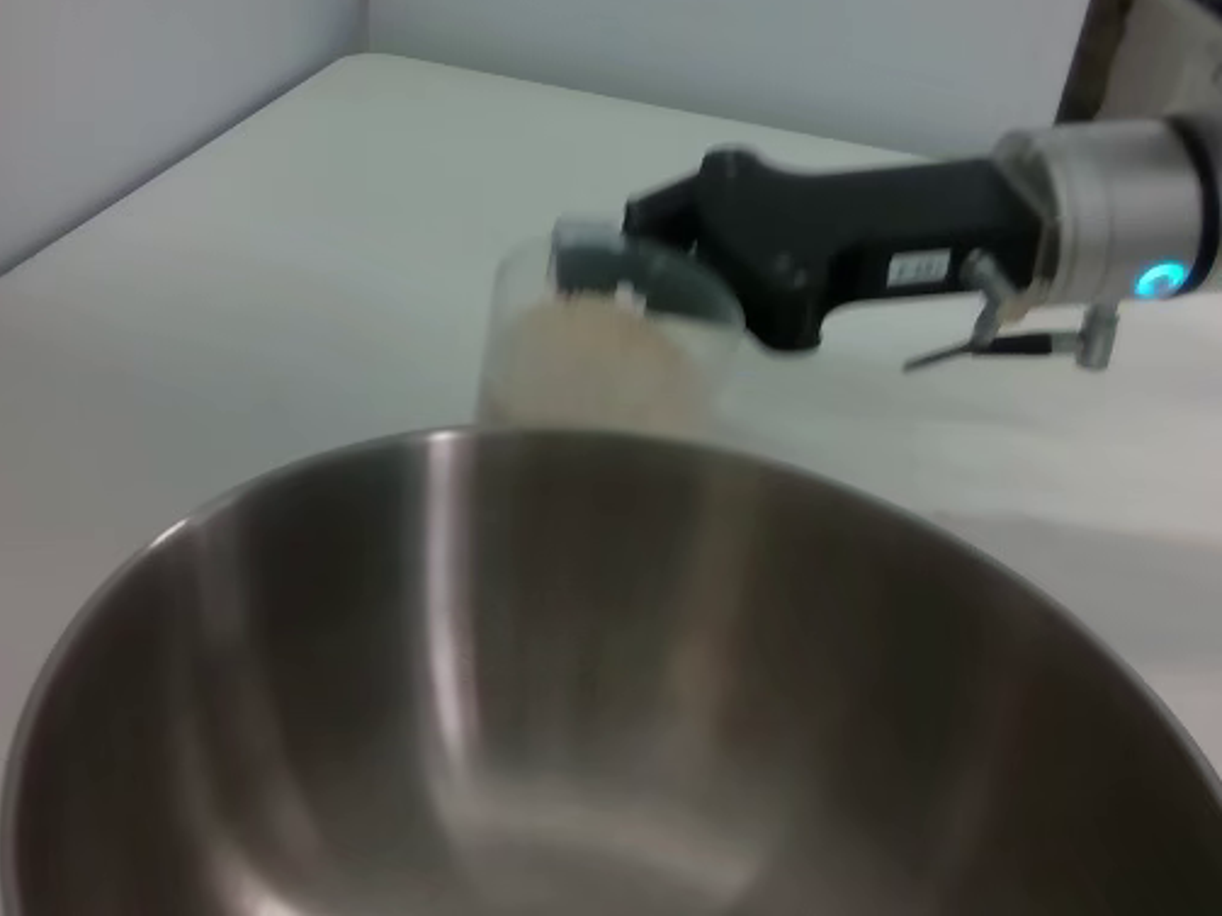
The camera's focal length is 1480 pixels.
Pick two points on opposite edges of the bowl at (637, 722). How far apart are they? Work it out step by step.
Actual size ≈ 21.0 cm
Edge pixels: (44, 673), (1130, 673)
Apparent size = 1130 - 44 = 1086 px
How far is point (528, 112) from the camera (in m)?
0.806
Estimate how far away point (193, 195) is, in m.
0.683
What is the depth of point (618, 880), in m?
0.350
